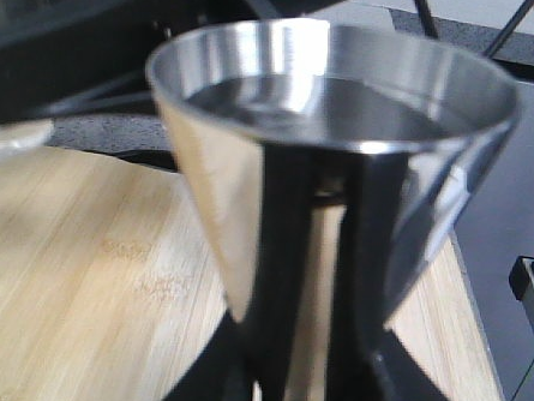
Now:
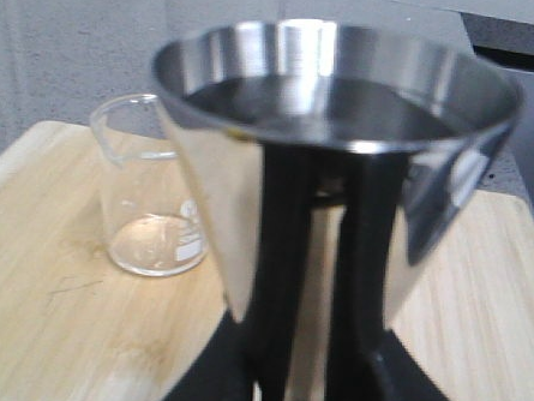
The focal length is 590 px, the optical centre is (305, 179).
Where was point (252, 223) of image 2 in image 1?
moved
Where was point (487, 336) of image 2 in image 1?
hidden
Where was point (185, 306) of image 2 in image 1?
[49, 345]
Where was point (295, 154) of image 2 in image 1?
on the gripper
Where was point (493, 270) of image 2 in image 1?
hidden
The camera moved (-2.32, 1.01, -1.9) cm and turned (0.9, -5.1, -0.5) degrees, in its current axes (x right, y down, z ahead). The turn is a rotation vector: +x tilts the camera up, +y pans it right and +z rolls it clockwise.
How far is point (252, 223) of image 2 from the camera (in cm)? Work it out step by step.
Same point in image 1: it moved, so can't triangulate
Depth ~ 7.0 cm
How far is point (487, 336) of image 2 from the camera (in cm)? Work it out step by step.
Same point in image 1: hidden, so can't triangulate
Depth ~ 23.5 cm
